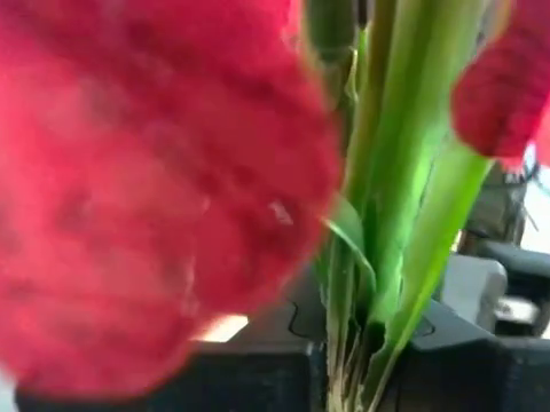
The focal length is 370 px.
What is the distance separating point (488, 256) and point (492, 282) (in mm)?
13

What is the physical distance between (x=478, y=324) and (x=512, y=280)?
29 mm

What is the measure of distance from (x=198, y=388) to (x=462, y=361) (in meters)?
0.030

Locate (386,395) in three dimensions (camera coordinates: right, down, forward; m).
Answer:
(0.021, 0.036, 0.068)

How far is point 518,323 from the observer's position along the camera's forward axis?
0.183 meters

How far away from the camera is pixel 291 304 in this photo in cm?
7.0

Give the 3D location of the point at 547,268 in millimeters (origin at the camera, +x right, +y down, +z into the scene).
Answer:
(135, 31, 172)

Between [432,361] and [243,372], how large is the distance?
3.0cm

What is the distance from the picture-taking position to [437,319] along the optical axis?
6.3cm

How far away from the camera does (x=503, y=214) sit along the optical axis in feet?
1.406

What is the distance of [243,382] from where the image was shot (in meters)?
0.035

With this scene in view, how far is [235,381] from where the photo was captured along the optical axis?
35 mm

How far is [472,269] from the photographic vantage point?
0.539ft

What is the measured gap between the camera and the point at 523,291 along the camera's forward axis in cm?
17.7

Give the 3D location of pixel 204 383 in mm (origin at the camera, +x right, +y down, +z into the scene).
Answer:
(-6, 16, 35)

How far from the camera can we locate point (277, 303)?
2.74 inches
